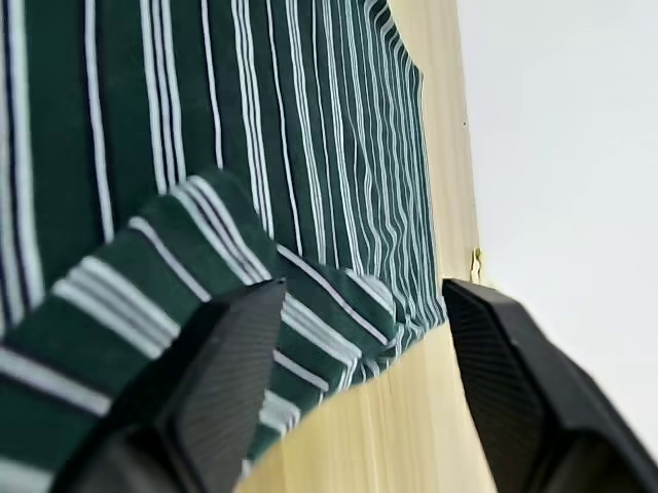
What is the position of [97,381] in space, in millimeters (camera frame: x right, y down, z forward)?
(-86, 43, 113)

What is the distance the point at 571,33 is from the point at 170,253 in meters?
0.797

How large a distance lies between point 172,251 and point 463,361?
0.400ft

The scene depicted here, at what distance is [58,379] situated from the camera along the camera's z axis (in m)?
0.105

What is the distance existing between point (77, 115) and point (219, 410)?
121 millimetres

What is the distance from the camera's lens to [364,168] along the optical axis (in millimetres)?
291

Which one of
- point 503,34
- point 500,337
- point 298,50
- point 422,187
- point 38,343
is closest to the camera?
point 500,337

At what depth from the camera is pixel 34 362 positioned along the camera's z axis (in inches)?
3.96

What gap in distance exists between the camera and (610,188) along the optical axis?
56.6 cm

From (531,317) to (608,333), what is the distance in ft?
2.299

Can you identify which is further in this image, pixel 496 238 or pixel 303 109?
pixel 496 238

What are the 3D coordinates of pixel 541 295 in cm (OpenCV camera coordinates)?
(41.4, 6.6, 62.8)

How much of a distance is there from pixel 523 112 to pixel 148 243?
2.410 feet

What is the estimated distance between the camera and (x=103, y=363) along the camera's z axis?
0.115 meters

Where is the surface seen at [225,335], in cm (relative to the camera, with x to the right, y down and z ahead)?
(-2.3, 1.5, 6.6)

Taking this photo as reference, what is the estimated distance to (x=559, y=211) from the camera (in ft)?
1.990

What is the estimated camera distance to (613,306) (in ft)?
1.878

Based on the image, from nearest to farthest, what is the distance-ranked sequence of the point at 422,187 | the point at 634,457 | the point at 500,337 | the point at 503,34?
1. the point at 634,457
2. the point at 500,337
3. the point at 422,187
4. the point at 503,34

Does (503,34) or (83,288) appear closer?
(83,288)

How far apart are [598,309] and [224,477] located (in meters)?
0.734

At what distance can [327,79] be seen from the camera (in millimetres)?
249

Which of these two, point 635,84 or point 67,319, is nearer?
point 67,319

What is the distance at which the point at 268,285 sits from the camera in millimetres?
91
